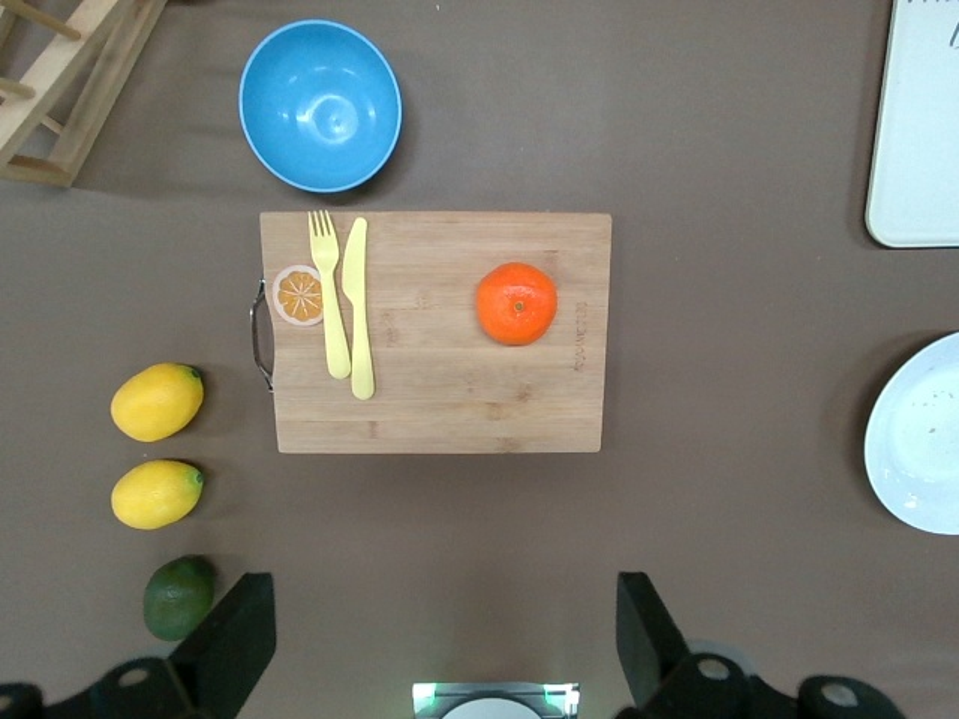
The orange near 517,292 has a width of 7 centimetres.
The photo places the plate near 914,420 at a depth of 61 centimetres.
